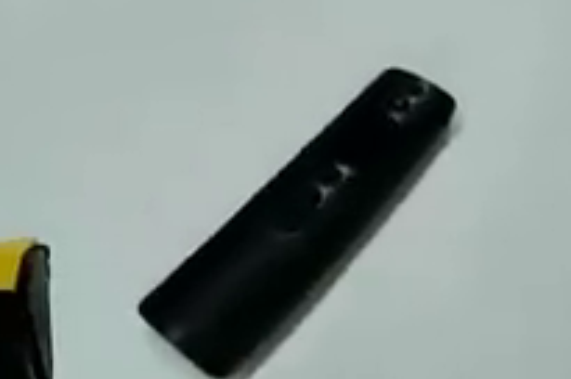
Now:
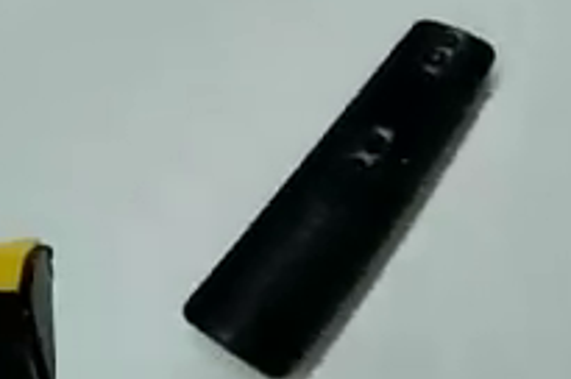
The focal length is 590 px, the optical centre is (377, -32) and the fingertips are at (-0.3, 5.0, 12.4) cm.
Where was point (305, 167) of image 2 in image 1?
[264, 193]
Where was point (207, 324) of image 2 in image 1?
[160, 323]
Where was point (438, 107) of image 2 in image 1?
[398, 149]
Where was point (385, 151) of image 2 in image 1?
[341, 185]
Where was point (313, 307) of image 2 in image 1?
[263, 318]
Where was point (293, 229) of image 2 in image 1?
[250, 248]
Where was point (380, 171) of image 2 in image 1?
[335, 202]
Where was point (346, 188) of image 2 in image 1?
[302, 215]
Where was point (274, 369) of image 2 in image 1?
[217, 369]
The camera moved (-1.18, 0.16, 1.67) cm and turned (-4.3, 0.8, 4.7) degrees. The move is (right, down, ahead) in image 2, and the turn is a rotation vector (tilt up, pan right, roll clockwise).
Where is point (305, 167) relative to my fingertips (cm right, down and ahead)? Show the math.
Same point in image 1: (264, 193)
Lens distortion: too large to triangulate
Depth ≈ 19.1 cm
Right of the camera ≈ -2.4 cm
Down from the camera ≈ 6.7 cm
Offset = (right, down, depth) − fingertips = (-2.4, 6.7, 19.1) − (-0.3, 5.0, 12.4) = (-2.1, 1.7, 6.7) cm
Between the fingers? no
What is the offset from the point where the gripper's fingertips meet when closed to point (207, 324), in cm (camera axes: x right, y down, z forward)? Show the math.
Same point in image 1: (160, 323)
Lens distortion: too large to triangulate
Depth ≈ 14.3 cm
Right of the camera ≈ -4.9 cm
Down from the camera ≈ 10.3 cm
Offset = (right, down, depth) − fingertips = (-4.9, 10.3, 14.3) − (-0.3, 5.0, 12.4) = (-4.6, 5.3, 1.9) cm
Between the fingers? no
